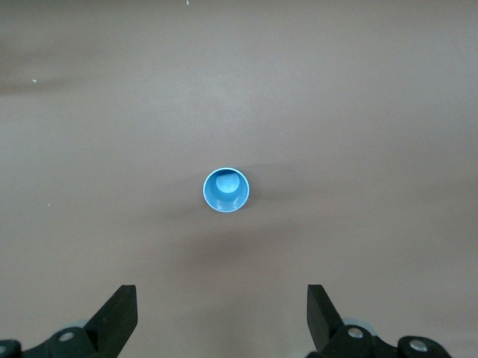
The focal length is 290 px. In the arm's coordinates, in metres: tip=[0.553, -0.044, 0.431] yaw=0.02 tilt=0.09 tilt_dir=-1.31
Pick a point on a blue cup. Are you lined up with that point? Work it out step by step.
Blue cup: at (226, 189)
Spot straight below the gripper: (231, 176)
Gap right in the picture ≈ -0.011 m
Gap up in the picture ≈ -0.026 m
Picture right, in the arm's axes = (cos(yaw), sin(yaw)) = (cos(0.02), sin(0.02)) = (1.000, 0.020)
Picture up, in the arm's axes = (-sin(yaw), cos(yaw)) = (-0.020, 1.000)
Move = gap right × picture right + gap up × picture up = -0.011 × (1.000, 0.020) + (-0.026) × (-0.020, 1.000) = (-0.010, -0.026) m
Goal = tip + move = (0.553, -0.044) + (-0.010, -0.026) = (0.543, -0.070) m
Length of the move = √((-0.010)² + (-0.026)²) = 0.028 m
Lined up (within 0.02 m)? 0.028 ≥ 0.02, so no
